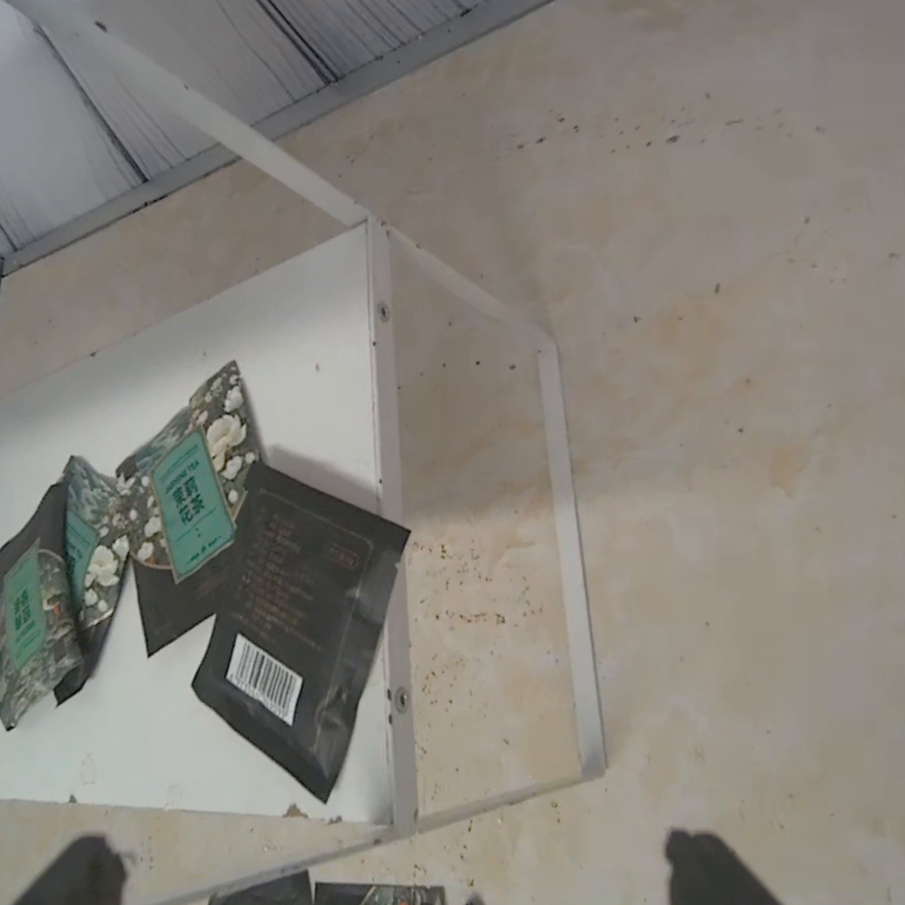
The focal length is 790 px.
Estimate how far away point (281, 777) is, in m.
0.272
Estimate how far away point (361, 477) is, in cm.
27.5
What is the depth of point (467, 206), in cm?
47.6
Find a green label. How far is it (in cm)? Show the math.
Location: (198, 524)
Opposite edges: (179, 444), (206, 561)
Apparent span = √((206 − 179)² + (561 − 444)²) = 120 px
Actual span ≈ 4.8 cm
Distance from the camera = focal length × actual span ÷ apparent span = 790 × 4.8 ÷ 120 = 31.6 cm
